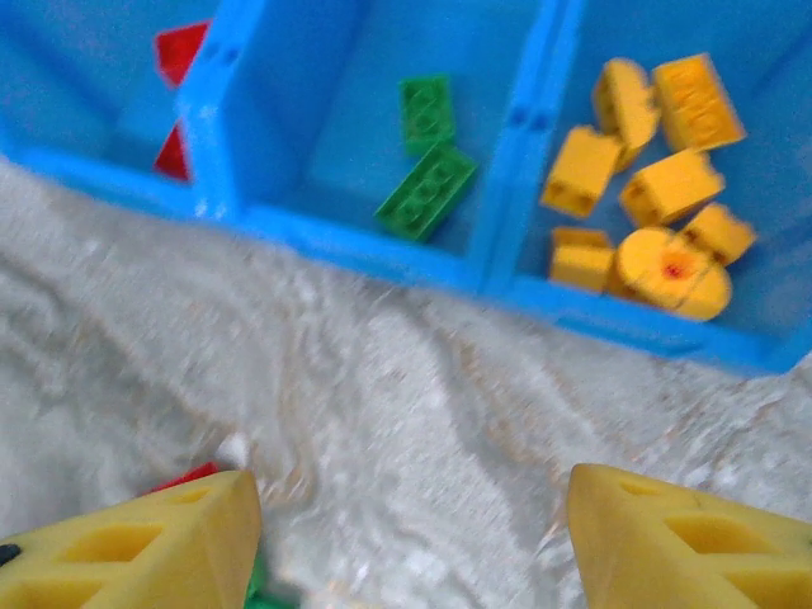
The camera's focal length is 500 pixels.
If I nudge the square yellow brick @ <579, 265> horizontally to increase its separation from the gripper, does it move left or right?
right
Which piece, right or left, would the green block @ <438, 183> land in if the picture were sliced top to bottom at a point between the green block @ <438, 183> and the square yellow brick @ <579, 265>?
left
